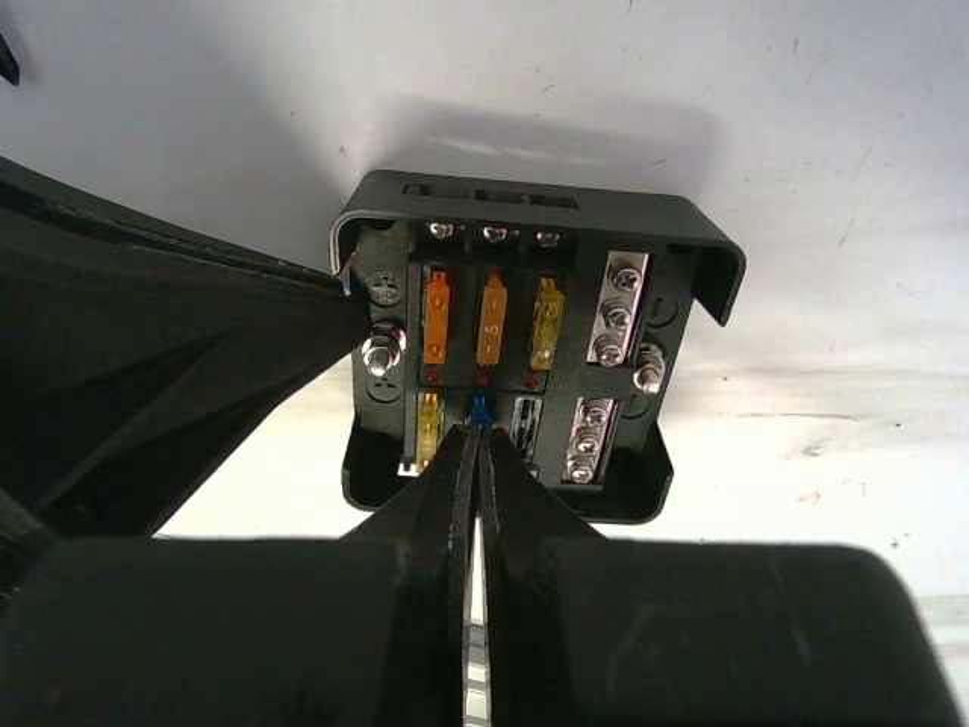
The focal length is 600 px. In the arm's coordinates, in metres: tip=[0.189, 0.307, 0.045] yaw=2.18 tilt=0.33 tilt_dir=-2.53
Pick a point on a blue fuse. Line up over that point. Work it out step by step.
Blue fuse: at (479, 408)
Going straight down, the gripper lands at: (467, 415)
Error right in the picture ≈ 0.003 m
Error up in the picture ≈ 0.003 m
Picture right, in the arm's axes = (cos(yaw), sin(yaw)) = (cos(2.18), sin(2.18)) = (-0.572, 0.820)
Picture up, in the arm's axes = (-sin(yaw), cos(yaw)) = (-0.820, -0.572)
Move = error right × picture right + error up × picture up = 0.003 × (-0.572, 0.820) + 0.003 × (-0.820, -0.572) = (-0.004, 0.001) m
New position = tip + move = (0.189, 0.307) + (-0.004, 0.001) = (0.185, 0.308) m
Distance to move = √((-0.004)² + 0.001²) = 0.004 m
Lined up before the move (within 0.02 m)? 0.004 < 0.02, so yes
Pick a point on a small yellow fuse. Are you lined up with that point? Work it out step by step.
Small yellow fuse: at (550, 302)
Going straight down, the gripper lands at: (467, 415)
Error right in the picture ≈ 0.020 m
Error up in the picture ≈ 0.034 m
Picture right, in the arm's axes = (cos(yaw), sin(yaw)) = (cos(2.18), sin(2.18)) = (-0.572, 0.820)
Picture up, in the arm's axes = (-sin(yaw), cos(yaw)) = (-0.820, -0.572)
Move = error right × picture right + error up × picture up = 0.020 × (-0.572, 0.820) + 0.034 × (-0.820, -0.572) = (-0.039, -0.003) m
New position = tip + move = (0.189, 0.307) + (-0.039, -0.003) = (0.150, 0.304) m
Distance to move = √((-0.039)² + (-0.003)²) = 0.039 m
Lined up (within 0.02 m)? 0.039 ≥ 0.02, so no
